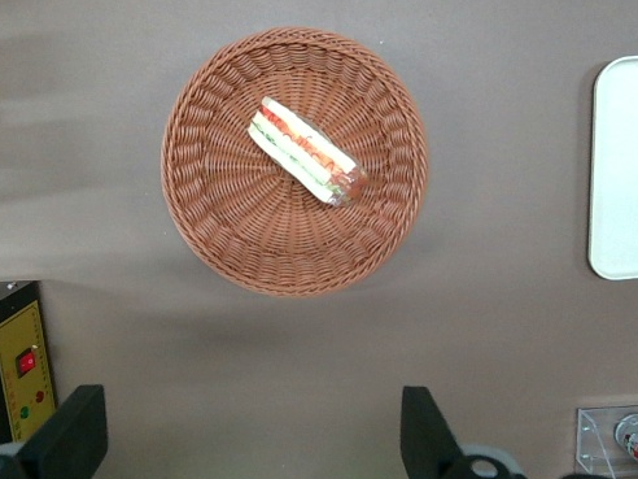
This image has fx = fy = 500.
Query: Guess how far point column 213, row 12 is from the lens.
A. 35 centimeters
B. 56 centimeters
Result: B
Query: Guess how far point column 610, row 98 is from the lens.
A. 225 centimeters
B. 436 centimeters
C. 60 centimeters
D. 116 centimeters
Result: C
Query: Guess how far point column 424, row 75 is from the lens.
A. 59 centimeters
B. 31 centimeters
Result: A
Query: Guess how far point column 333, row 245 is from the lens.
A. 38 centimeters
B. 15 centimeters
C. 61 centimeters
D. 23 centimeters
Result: C
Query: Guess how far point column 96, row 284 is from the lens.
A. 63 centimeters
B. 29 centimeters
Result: A
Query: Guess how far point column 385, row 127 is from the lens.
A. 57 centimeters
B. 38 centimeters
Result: A
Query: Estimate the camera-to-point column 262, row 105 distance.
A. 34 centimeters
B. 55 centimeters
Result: B
